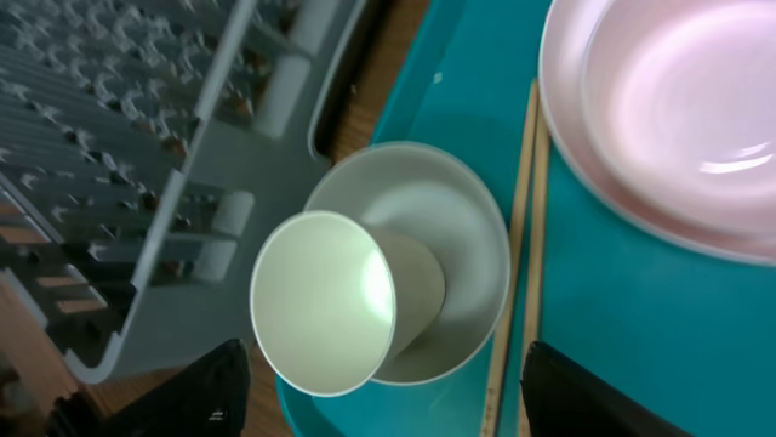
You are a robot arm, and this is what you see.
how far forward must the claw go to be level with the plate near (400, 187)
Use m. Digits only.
0.153
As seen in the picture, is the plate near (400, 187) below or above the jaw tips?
above
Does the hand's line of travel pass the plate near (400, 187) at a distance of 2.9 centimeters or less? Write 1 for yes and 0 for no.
1
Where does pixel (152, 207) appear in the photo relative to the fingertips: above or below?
above
